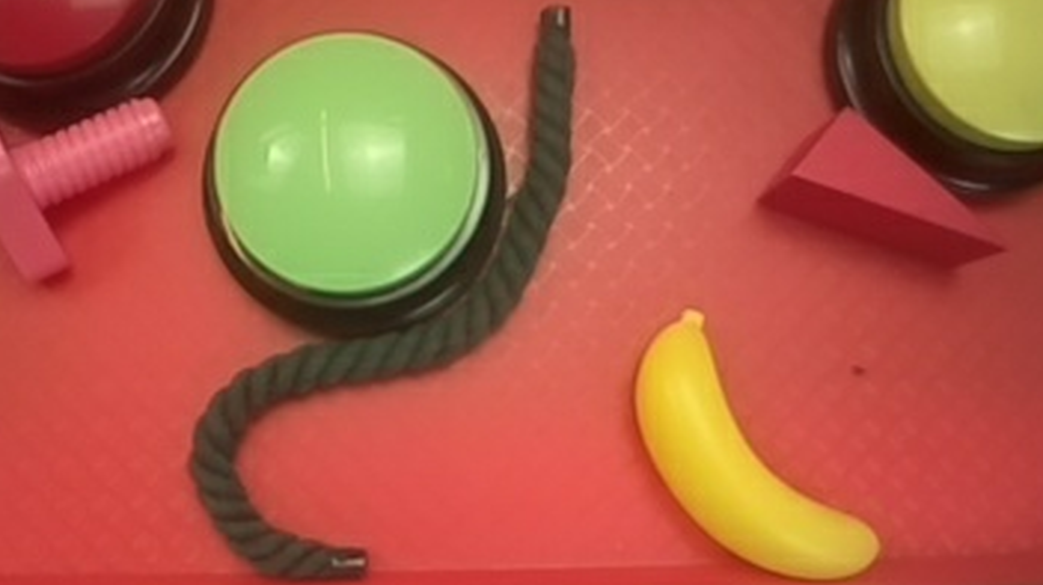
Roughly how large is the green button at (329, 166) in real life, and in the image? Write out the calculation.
Physical span: about 7.4 cm
Endpoints: (212, 166), (485, 166)
Span in the image = 485 - 212 = 273 px
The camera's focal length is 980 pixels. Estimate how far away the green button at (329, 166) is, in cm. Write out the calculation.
Distance = focal length * physical span / span in the image = 980 * 7.4 / 273 = 26.6 cm
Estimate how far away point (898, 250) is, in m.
0.296
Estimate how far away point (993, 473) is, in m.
0.295
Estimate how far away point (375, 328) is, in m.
0.284
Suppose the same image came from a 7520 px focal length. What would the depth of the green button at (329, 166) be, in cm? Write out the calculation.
Distance = focal length * physical span / span in the image = 7520 * 7.4 / 273 = 203.8 cm
